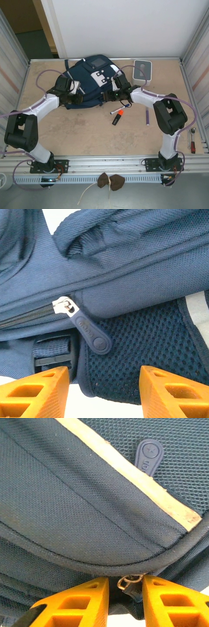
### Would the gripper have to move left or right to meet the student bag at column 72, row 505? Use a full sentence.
The lateral correction needed for the student bag at column 72, row 505 is to the left.

